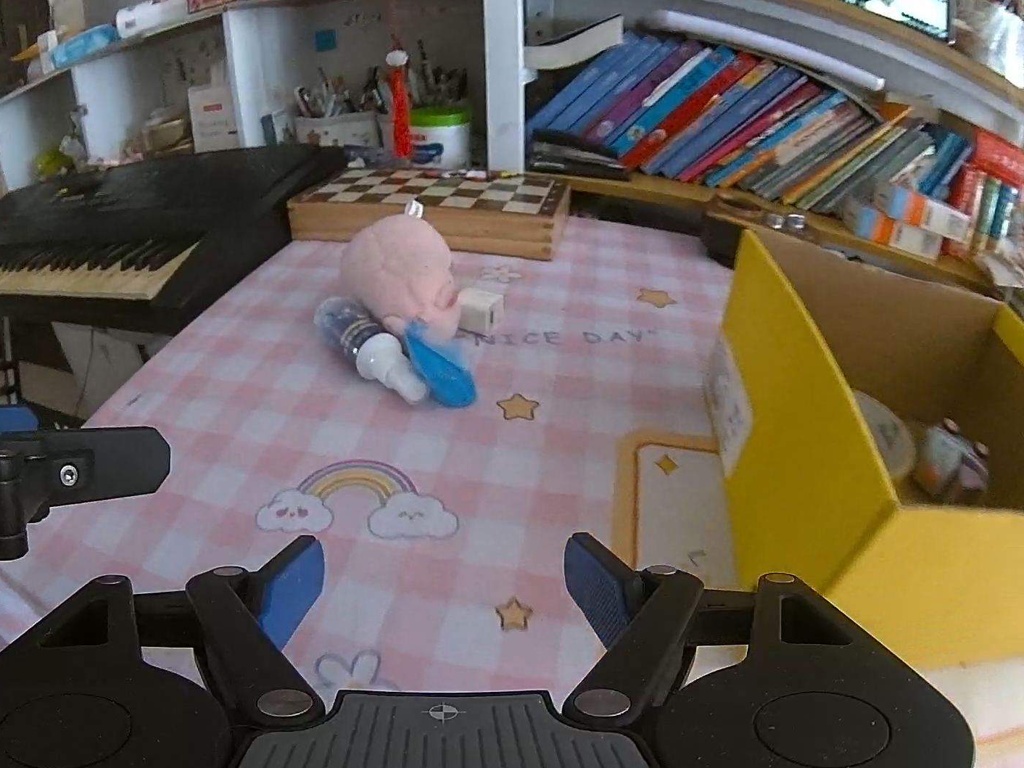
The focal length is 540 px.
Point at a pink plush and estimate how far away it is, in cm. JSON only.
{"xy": [397, 265], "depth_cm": 35.4}
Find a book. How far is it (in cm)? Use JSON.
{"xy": [582, 45], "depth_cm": 50.9}
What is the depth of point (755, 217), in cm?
47.1
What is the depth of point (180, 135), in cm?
82.8
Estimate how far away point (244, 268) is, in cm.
51.8
